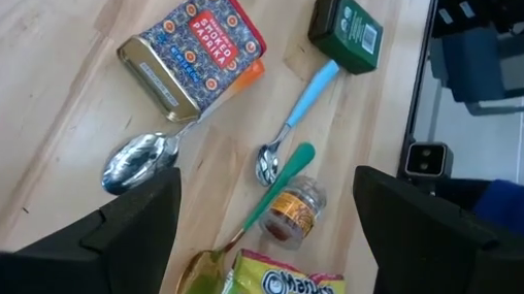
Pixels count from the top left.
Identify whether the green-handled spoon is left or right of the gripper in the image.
Left.
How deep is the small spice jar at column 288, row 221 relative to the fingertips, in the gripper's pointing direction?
13cm.
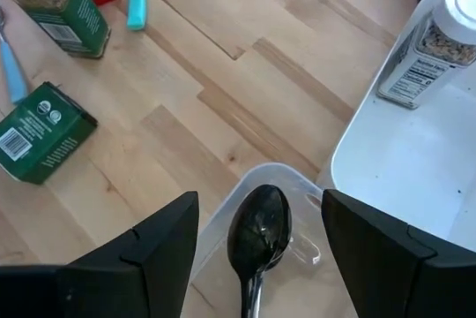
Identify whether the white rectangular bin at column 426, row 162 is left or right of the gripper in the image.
Right.
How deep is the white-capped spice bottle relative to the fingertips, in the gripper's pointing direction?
12cm.
